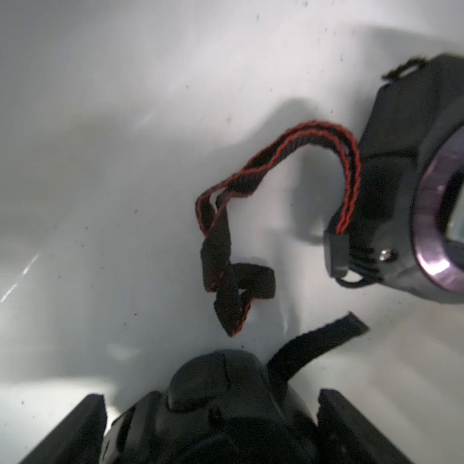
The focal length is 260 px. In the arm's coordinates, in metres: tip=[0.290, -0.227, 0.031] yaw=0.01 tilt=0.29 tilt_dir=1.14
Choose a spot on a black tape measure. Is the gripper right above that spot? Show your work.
Black tape measure: pixel (221, 418)
Spot straight below the gripper: (205, 364)
Gap right in the image ≈ 0.000 m
Gap up in the image ≈ 0.009 m (measured in the arm's xy plane; from this camera angle, the point appears below the landing spot)
Image right, in the arm's axes = (cos(yaw), sin(yaw)) = (cos(0.01), sin(0.01)) = (1.000, 0.010)
Image up, in the arm's axes = (-sin(yaw), cos(yaw)) = (-0.010, 1.000)
Move = gap right × image right + gap up × image up = 0.000 × (1.000, 0.010) + 0.009 × (-0.010, 1.000) = (0.000, 0.009) m
Goal = tip + move = (0.290, -0.227) + (0.000, 0.009) = (0.290, -0.218) m
Distance to move = √(0.000² + 0.009²) = 0.009 m
Lined up (within 0.02 m)? 0.009 < 0.02, so yes
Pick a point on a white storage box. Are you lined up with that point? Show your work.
White storage box: pixel (8, 160)
Spot straight below the gripper: (205, 364)
Gap right in the image ≈ -0.065 m
Gap up in the image ≈ 0.079 m
Image right, in the arm's axes = (cos(yaw), sin(yaw)) = (cos(0.01), sin(0.01)) = (1.000, 0.010)
Image up, in the arm's axes = (-sin(yaw), cos(yaw)) = (-0.010, 1.000)
Move = gap right × image right + gap up × image up = -0.065 × (1.000, 0.010) + 0.079 × (-0.010, 1.000) = (-0.066, 0.078) m
Goal = tip + move = (0.290, -0.227) + (-0.066, 0.078) = (0.224, -0.149) m
Distance to move = √((-0.066)² + 0.078²) = 0.102 m
Lined up (within 0.02 m)? 0.102 ≥ 0.02, so no
